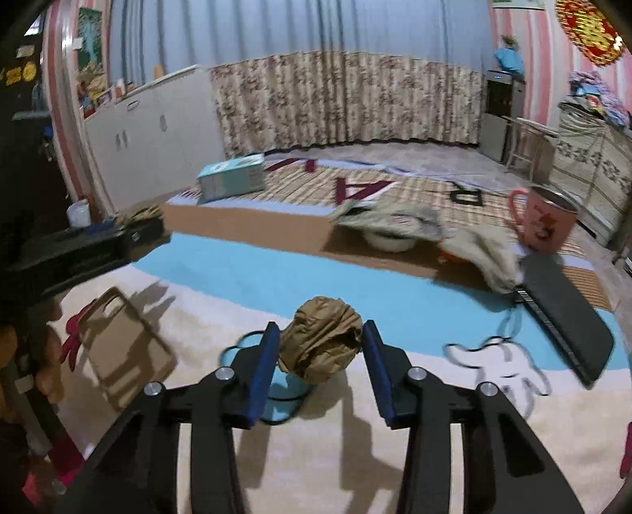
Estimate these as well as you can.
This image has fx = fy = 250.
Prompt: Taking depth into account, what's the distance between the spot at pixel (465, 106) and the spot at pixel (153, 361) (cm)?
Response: Just about 310.2 centimetres.

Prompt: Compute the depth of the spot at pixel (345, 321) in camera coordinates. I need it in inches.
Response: The spot at pixel (345, 321) sits about 4.6 inches away.

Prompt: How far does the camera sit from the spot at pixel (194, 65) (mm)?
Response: Looks like 1067 millimetres.

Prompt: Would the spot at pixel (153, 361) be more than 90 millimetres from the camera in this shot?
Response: Yes

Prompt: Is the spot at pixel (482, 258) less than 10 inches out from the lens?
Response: Yes

